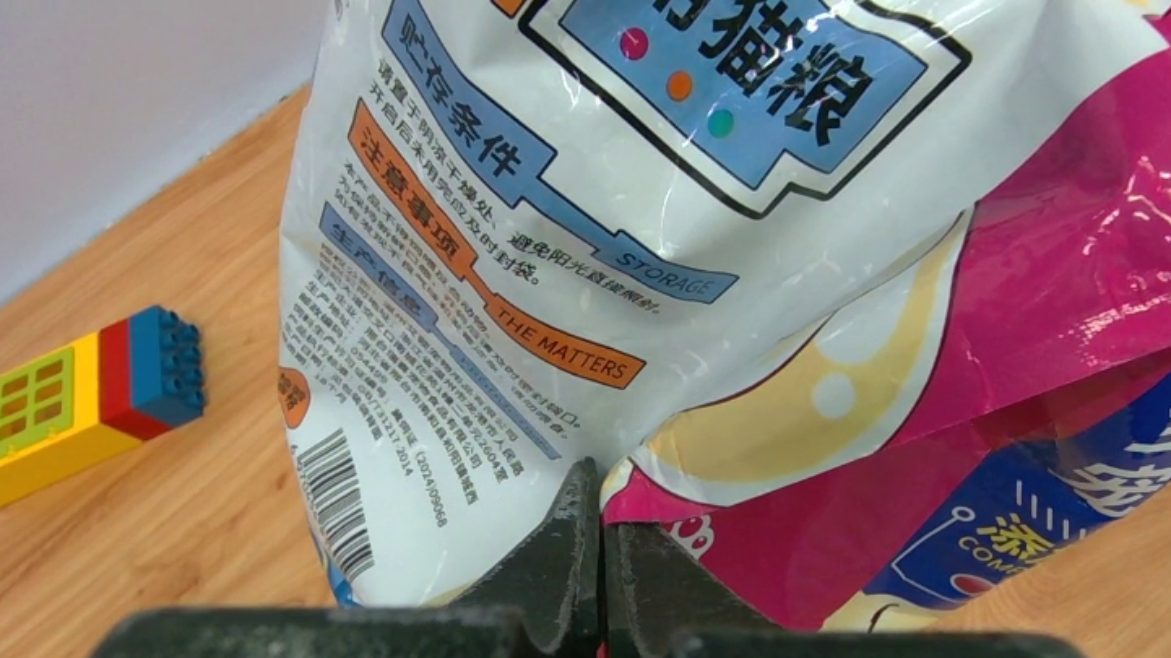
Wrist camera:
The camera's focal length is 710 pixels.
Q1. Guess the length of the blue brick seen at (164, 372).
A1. Roughly 6.6 cm.

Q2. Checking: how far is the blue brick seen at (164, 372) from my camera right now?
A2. Depth: 38.5 cm.

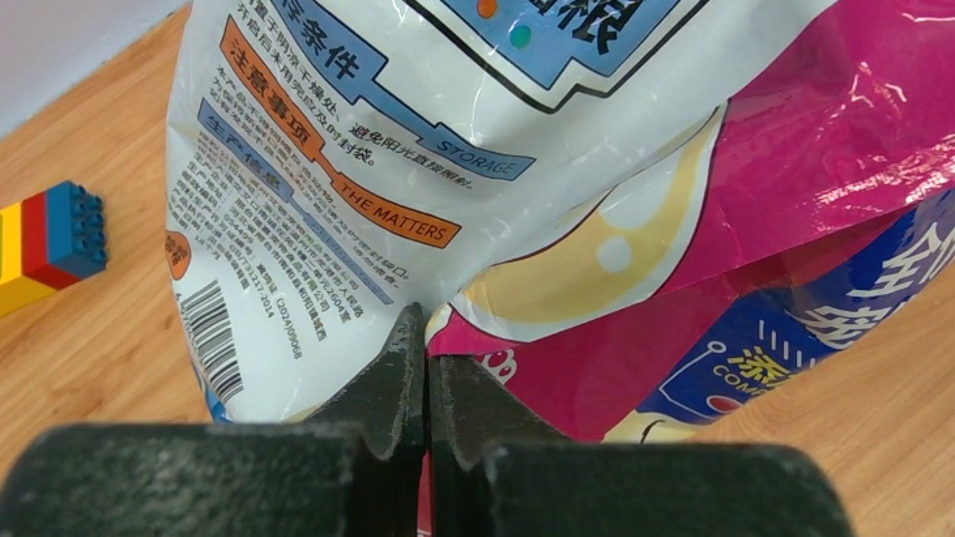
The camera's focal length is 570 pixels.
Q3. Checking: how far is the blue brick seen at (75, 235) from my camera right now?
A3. Depth: 38.5 cm.

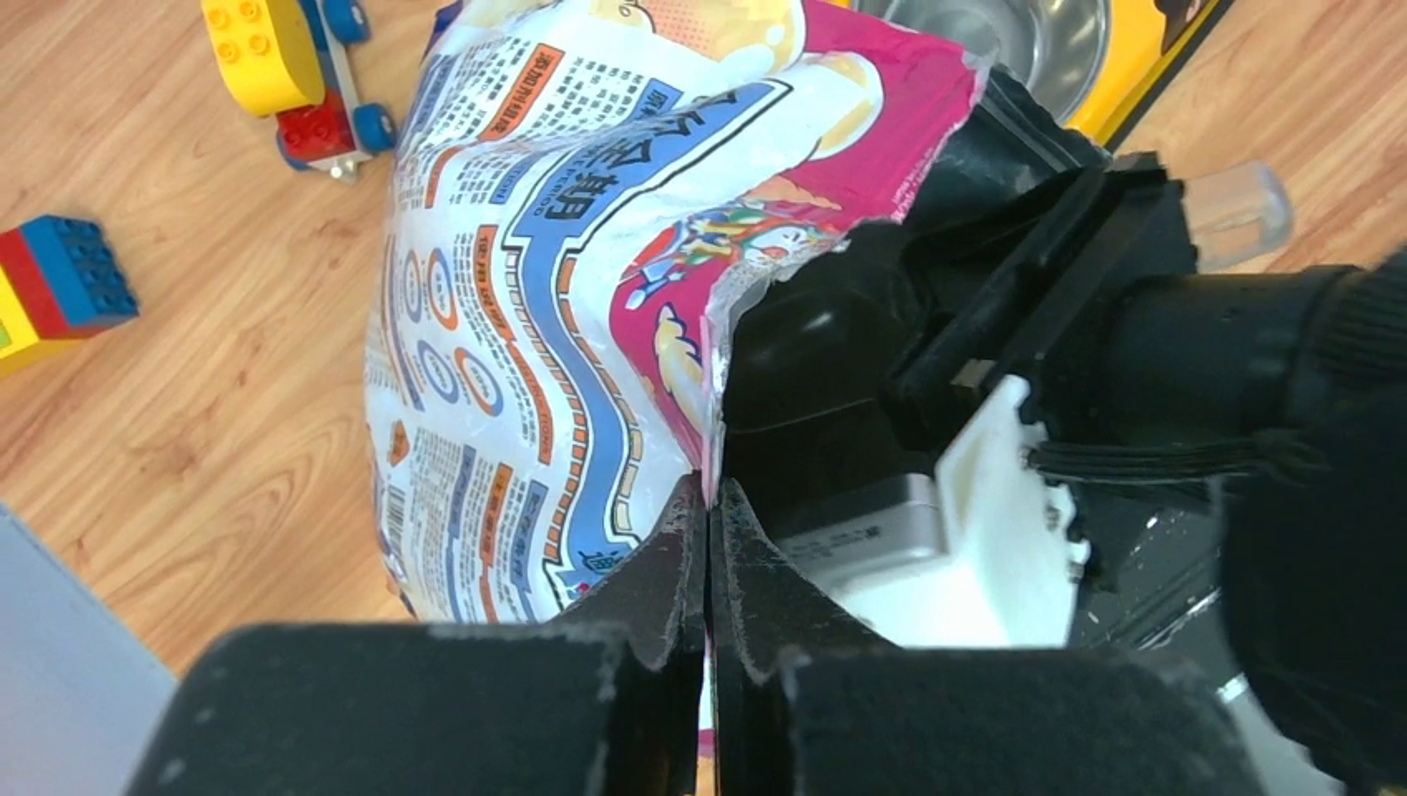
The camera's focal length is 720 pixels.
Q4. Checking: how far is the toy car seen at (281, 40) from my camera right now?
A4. Depth: 35.2 cm.

